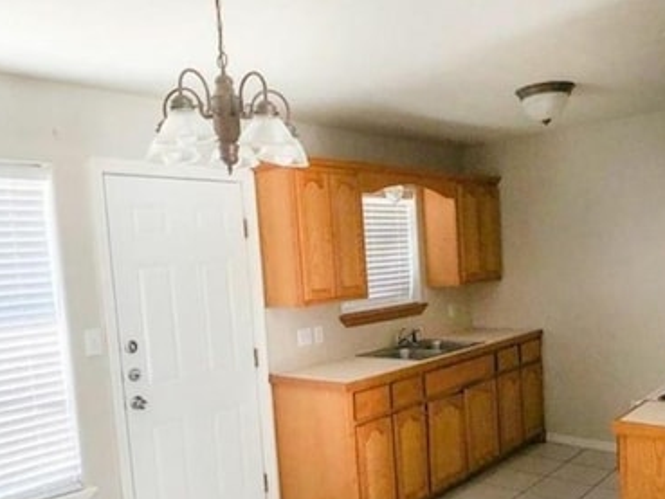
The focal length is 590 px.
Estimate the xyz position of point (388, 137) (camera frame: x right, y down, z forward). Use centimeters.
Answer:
(41, -80, 435)

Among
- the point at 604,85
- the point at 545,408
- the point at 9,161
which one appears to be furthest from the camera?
the point at 545,408

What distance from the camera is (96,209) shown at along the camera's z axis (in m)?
2.83

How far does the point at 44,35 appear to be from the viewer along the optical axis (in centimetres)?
226

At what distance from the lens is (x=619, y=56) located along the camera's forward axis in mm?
2764

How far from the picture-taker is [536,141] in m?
4.54

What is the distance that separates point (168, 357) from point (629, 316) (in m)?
3.13

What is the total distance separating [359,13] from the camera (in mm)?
2182

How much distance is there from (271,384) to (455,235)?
181 cm

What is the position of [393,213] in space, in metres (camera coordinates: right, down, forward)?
(0.46, -0.26, 4.39)

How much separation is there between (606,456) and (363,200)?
255cm

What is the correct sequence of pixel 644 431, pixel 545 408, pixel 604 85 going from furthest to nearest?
1. pixel 545 408
2. pixel 604 85
3. pixel 644 431

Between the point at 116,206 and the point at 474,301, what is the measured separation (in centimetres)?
308

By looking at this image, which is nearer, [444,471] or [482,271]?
[444,471]

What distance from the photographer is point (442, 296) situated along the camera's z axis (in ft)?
15.3

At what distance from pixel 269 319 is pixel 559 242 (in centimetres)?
236

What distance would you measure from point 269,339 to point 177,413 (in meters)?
0.68

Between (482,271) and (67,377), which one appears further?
(482,271)

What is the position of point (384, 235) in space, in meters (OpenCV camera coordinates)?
(0.39, -0.09, 4.30)

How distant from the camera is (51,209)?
270cm

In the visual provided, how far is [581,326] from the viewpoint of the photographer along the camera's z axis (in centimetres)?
429

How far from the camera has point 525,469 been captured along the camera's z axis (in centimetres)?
393

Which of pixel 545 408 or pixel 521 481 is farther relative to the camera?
pixel 545 408
